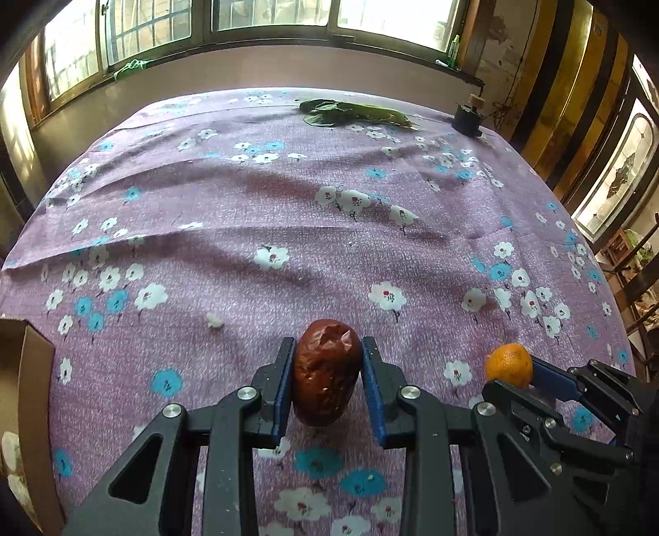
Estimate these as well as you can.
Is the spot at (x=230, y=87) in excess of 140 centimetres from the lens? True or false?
false

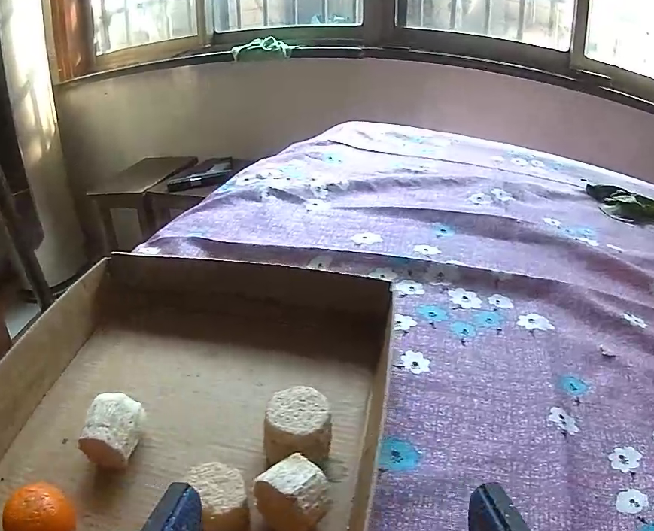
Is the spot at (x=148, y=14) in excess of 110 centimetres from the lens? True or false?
true

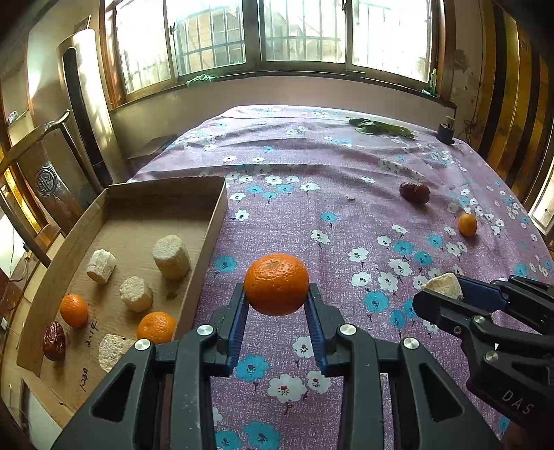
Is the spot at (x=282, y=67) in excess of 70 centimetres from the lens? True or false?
true

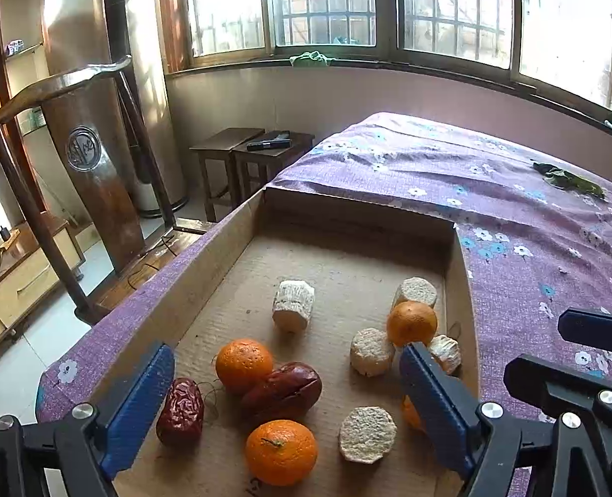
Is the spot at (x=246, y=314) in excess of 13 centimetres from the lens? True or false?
true

